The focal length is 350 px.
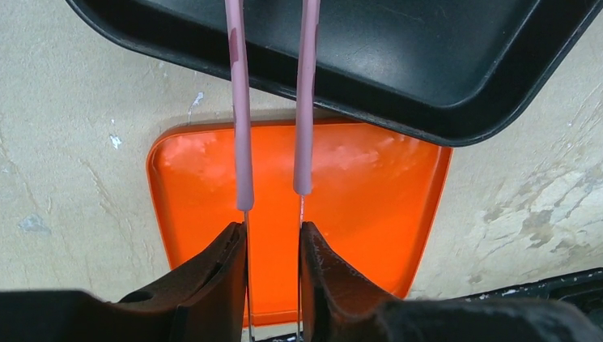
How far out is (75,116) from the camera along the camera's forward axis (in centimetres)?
18.2

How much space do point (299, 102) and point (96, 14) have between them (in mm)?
92

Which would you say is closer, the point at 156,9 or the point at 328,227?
the point at 156,9

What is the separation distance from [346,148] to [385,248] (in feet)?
0.338

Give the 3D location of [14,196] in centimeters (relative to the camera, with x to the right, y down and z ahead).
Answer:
(-17.3, 1.5, 20.2)

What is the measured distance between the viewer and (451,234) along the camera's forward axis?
28.5 cm

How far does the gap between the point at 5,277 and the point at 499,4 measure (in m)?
0.356

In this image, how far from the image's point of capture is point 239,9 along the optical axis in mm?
118

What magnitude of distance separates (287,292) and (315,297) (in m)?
0.225

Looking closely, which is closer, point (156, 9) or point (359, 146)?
point (156, 9)

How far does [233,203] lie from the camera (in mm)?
229

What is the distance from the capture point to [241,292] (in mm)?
120

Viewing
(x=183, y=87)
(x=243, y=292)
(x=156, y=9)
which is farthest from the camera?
(x=183, y=87)

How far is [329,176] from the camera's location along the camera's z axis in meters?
0.227

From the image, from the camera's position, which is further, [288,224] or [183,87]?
[288,224]

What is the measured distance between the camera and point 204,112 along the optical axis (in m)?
0.193

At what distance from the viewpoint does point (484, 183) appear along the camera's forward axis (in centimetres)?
25.9

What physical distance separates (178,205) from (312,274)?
0.156 meters

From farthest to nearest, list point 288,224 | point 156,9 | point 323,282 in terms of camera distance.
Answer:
point 288,224 → point 156,9 → point 323,282

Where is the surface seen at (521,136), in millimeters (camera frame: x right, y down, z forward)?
(150, -23, 240)

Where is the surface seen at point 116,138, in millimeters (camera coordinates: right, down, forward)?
(-105, -18, 193)

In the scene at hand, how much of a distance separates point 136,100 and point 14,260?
152 mm

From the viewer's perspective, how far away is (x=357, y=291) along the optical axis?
0.253ft
